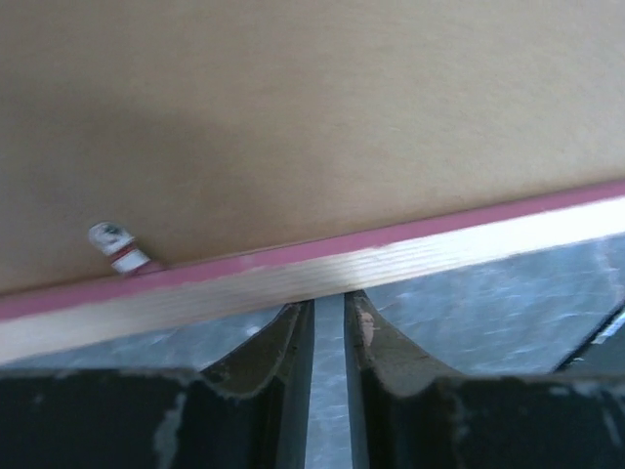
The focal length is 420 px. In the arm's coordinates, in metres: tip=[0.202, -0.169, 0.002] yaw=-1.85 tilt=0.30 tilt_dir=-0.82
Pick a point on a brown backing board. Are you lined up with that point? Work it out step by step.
Brown backing board: at (240, 126)
Where the gripper would land: (326, 288)
Error right in the picture ≈ -0.022 m
Error up in the picture ≈ 0.061 m
Picture right, in the arm's axes = (cos(yaw), sin(yaw)) = (cos(-1.85), sin(-1.85)) = (-0.276, -0.961)
Picture up, in the arm's axes = (-sin(yaw), cos(yaw)) = (0.961, -0.276)
Move = error right × picture right + error up × picture up = -0.022 × (-0.276, -0.961) + 0.061 × (0.961, -0.276) = (0.065, 0.004) m
Goal = tip + move = (0.202, -0.169) + (0.065, 0.004) = (0.267, -0.165) m
Distance to move = √(0.065² + 0.004²) = 0.065 m
Lined up (within 0.02 m)? 0.065 ≥ 0.02, so no
